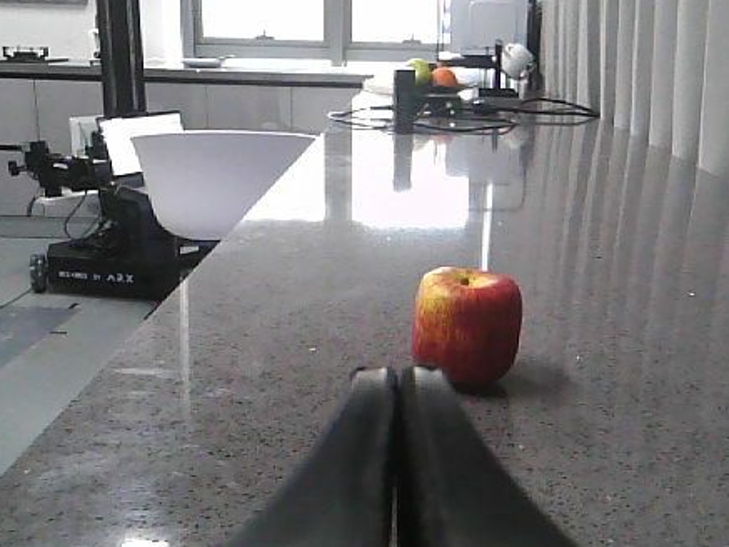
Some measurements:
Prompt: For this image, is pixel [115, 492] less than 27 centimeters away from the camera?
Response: no

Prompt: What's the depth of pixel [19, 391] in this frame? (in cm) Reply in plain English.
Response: Pixel [19, 391] sits about 249.8 centimeters away.

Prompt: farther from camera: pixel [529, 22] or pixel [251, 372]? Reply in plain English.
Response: Pixel [529, 22] is the farther one.

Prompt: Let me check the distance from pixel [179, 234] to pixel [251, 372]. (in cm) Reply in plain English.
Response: Roughly 198.6 centimeters in a straight line.

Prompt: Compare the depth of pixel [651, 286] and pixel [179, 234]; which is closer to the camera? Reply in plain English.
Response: pixel [651, 286]

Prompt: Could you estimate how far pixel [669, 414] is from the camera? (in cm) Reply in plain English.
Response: 48.1 centimeters.

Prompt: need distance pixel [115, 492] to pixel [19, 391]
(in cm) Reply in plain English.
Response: That's roughly 229.5 centimeters.

